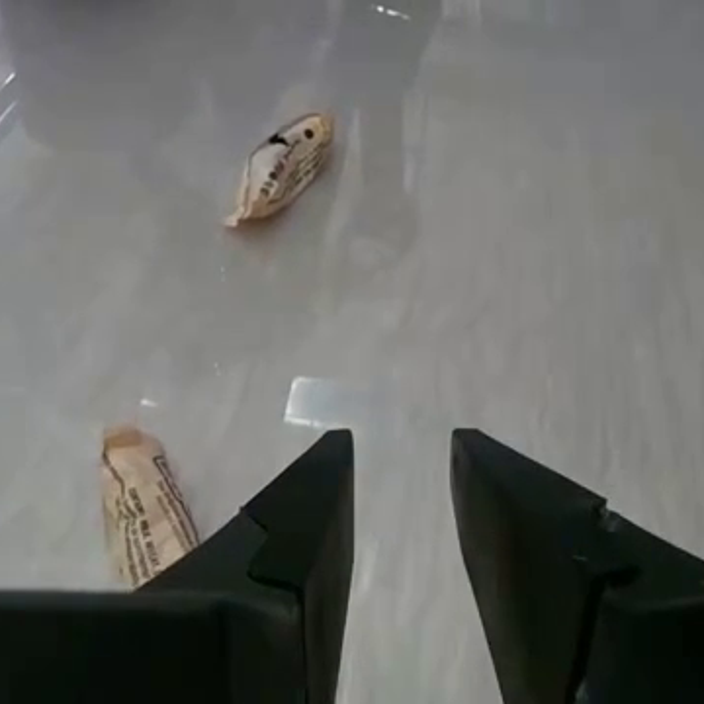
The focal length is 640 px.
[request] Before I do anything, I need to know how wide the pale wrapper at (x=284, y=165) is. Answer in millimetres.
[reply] About 28 mm.
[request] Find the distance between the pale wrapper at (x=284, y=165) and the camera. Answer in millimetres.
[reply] About 290 mm.
